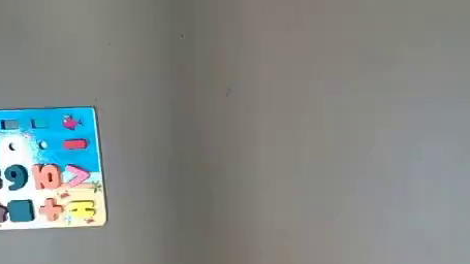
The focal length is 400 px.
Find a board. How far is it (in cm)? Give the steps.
Location: (14, 168)
Opposite edges: (12, 110), (17, 228)
Size in pixels = √((17 - 12)² + (228 - 110)²) = 118 px
Actual size ≈ 18.0 cm
Depth = focal length · actual size / size in pixels = 400 · 18.0 / 118 = 61.0 cm
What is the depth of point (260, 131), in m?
0.591
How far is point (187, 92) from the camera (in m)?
0.580
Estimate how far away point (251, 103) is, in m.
0.584
